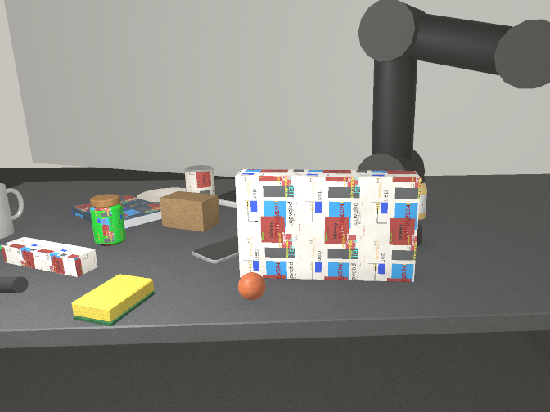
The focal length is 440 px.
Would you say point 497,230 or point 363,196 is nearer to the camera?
point 363,196

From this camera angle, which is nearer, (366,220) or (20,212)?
(366,220)

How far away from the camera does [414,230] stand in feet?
2.325

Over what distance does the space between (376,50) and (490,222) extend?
51.4cm

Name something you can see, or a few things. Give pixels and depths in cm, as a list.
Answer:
- box (50,256): 81.1 cm
- jar (107,220): 92.1 cm

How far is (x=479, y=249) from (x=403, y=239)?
24.8 cm

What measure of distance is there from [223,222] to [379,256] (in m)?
0.456

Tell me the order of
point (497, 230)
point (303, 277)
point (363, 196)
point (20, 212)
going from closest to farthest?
point (363, 196)
point (303, 277)
point (497, 230)
point (20, 212)

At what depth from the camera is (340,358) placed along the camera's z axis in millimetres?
1625

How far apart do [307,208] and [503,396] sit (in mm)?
1139

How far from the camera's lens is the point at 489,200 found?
47.30 inches

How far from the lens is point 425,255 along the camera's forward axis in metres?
0.842

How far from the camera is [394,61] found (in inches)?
31.17

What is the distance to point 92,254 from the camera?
0.820 m

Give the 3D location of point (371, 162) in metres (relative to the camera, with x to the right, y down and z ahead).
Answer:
(0.186, -0.084, 0.845)

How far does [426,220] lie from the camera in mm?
1049

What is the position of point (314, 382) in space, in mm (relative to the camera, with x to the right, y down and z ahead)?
(137, 601, 1504)

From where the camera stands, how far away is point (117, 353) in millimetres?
1715
